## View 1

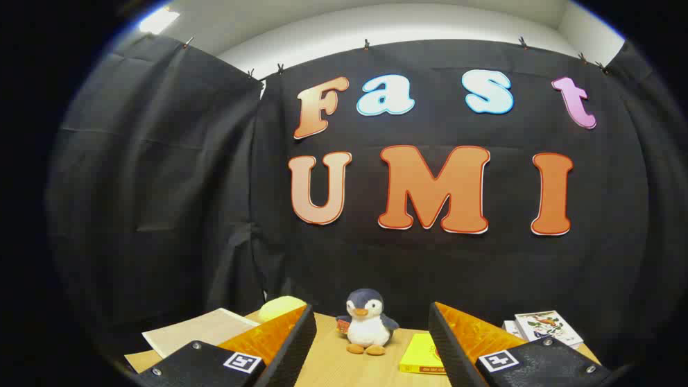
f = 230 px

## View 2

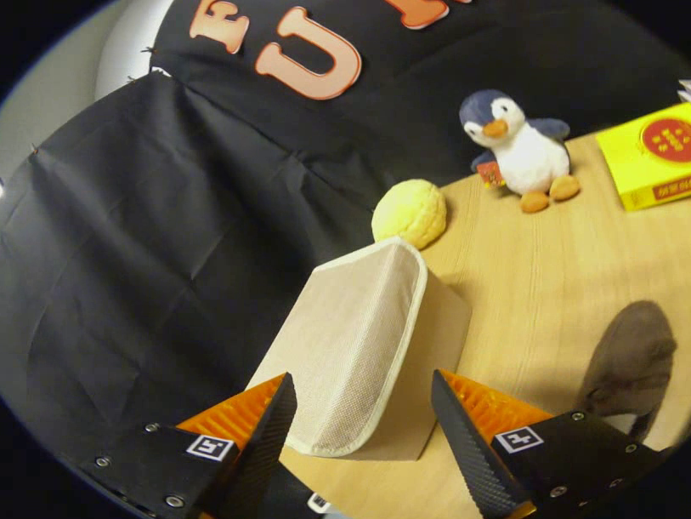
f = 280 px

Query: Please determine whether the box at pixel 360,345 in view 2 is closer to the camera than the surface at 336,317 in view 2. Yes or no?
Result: yes
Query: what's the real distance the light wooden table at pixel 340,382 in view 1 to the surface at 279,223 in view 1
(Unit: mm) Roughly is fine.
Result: about 840 mm
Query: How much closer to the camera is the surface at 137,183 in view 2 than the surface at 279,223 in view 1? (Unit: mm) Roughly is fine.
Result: 336 mm
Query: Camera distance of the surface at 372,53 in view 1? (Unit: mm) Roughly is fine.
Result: about 845 mm
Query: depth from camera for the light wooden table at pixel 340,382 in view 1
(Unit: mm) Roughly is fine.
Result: about 340 mm
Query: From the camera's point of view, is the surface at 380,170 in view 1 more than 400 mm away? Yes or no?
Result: yes
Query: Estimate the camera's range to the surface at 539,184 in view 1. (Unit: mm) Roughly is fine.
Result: about 512 mm
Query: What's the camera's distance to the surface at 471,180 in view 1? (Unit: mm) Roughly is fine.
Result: about 623 mm
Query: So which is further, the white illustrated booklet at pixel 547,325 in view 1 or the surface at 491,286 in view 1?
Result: the surface at 491,286 in view 1
